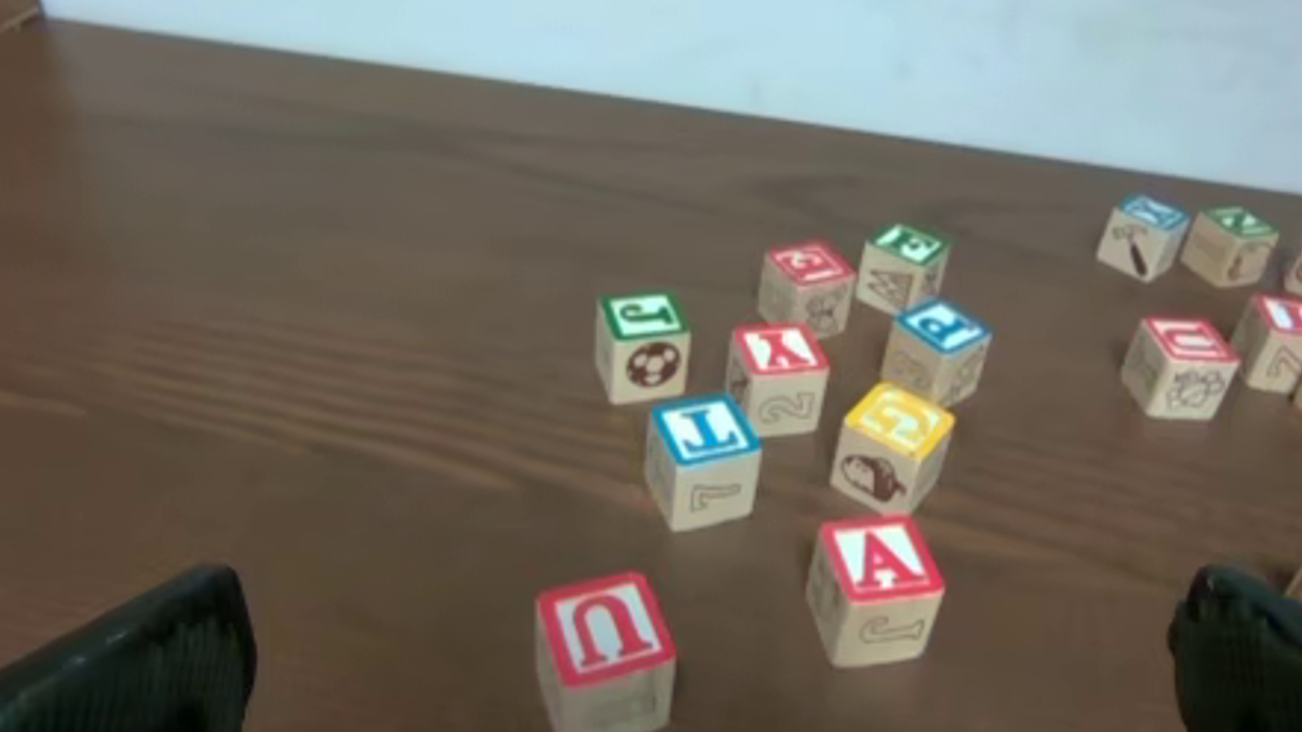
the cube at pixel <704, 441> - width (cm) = 3.9
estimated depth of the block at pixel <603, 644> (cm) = 24.6
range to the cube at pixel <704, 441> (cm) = 31.3
